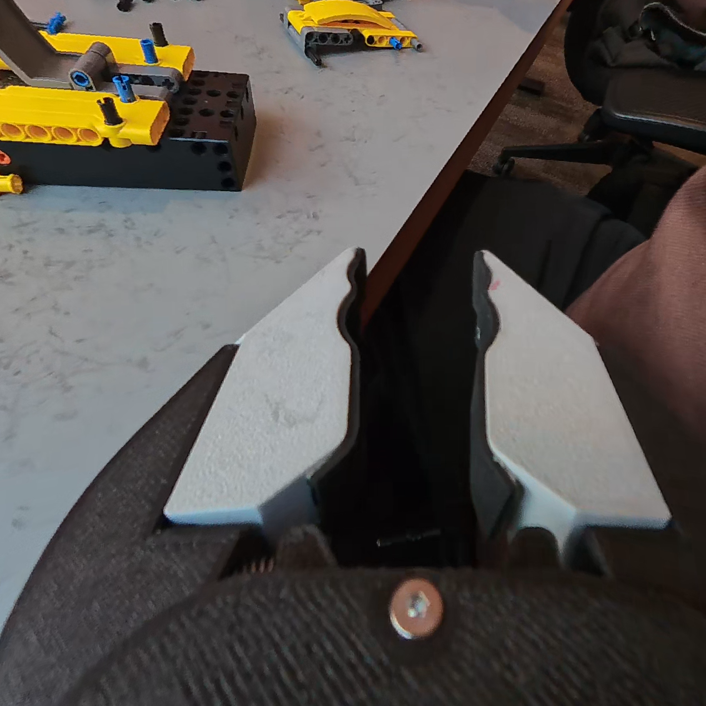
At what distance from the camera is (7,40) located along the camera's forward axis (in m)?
0.168

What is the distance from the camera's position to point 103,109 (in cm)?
15.9

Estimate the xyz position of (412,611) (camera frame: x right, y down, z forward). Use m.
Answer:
(0.008, 0.030, 0.057)

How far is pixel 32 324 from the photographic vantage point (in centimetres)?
15.9

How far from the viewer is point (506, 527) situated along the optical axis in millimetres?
76

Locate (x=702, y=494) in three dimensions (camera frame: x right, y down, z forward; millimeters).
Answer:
(52, 21, 61)

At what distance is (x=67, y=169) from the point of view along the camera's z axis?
0.187 meters

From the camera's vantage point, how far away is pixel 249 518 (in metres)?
0.070

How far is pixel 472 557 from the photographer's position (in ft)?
0.574

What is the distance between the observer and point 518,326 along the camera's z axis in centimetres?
9.4

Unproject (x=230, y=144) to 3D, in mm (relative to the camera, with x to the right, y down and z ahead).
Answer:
(-46, -83, 176)

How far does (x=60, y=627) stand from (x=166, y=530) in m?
0.013

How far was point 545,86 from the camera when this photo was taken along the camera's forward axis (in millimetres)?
1573
